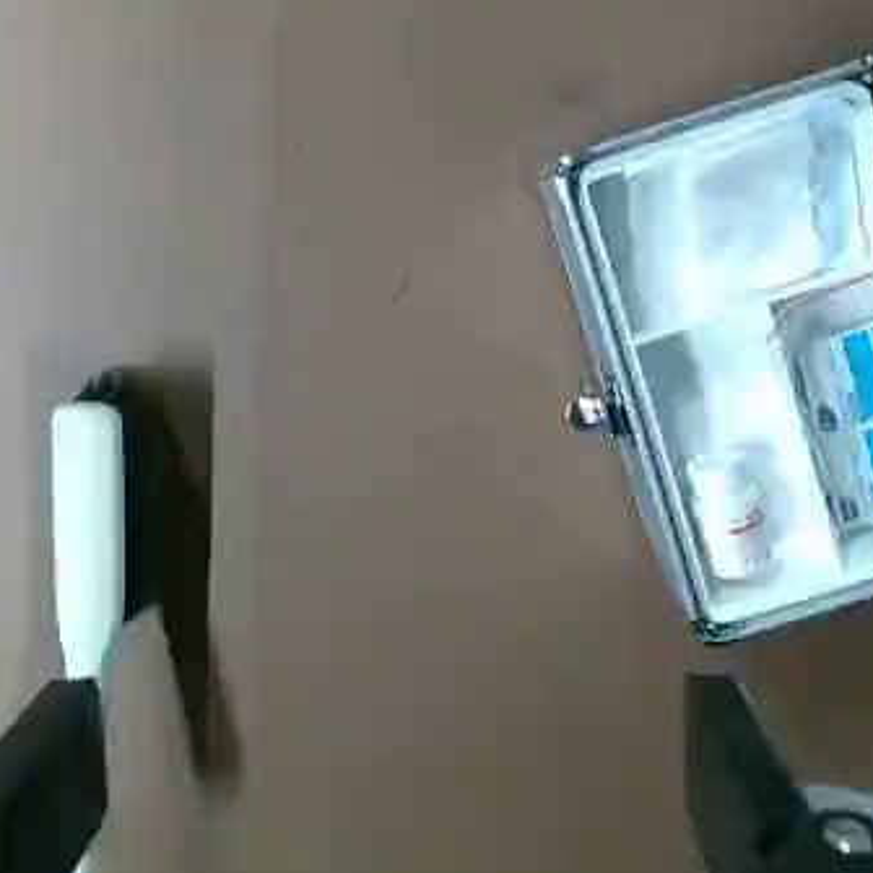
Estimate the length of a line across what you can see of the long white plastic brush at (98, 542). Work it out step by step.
True size ≈ 3.8 cm
Endpoints: (53, 543), (123, 542)
Apparent size = √((123 - 53)² + (543 - 542)²) = 70 px
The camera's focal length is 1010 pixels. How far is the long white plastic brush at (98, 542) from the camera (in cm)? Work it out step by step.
Distance from the camera = focal length × true size / apparent size = 1010 × 3.8 / 70 = 54.8 cm
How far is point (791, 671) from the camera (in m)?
0.615
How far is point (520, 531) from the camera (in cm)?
60.4
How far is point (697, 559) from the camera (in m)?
0.492
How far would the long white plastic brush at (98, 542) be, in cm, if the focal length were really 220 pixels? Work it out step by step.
Distance from the camera = focal length × true size / apparent size = 220 × 3.8 / 70 = 11.9 cm
